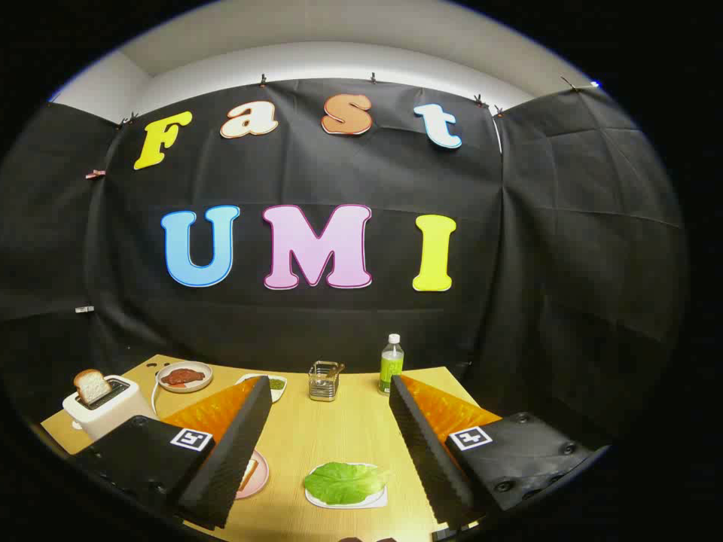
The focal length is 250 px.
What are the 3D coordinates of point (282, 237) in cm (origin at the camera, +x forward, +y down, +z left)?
(79.9, -13.2, 26.4)

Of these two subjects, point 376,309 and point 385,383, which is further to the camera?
point 376,309

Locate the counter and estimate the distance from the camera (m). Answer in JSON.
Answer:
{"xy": [329, 436], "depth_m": 0.446}

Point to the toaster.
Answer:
(107, 410)

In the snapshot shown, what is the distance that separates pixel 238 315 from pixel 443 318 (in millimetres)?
769

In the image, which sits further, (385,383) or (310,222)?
(310,222)

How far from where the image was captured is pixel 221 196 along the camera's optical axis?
0.77 m

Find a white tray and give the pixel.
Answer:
(373, 500)

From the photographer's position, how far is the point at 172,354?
29.94 inches

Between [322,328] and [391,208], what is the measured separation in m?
0.54

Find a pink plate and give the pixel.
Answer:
[257, 476]

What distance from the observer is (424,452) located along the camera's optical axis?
0.07 meters

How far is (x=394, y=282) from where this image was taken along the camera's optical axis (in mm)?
868

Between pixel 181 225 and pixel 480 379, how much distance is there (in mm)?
1469

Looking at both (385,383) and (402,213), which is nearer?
(385,383)

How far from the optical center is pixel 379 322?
2.845 feet

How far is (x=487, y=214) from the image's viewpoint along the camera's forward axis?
3.022 feet

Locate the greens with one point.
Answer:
(346, 481)

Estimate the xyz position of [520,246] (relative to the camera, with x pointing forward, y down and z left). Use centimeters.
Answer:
(87.9, -12.4, -66.7)

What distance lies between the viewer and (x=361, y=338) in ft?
2.82

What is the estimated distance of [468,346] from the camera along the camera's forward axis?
0.95 metres

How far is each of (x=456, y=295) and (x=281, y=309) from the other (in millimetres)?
661
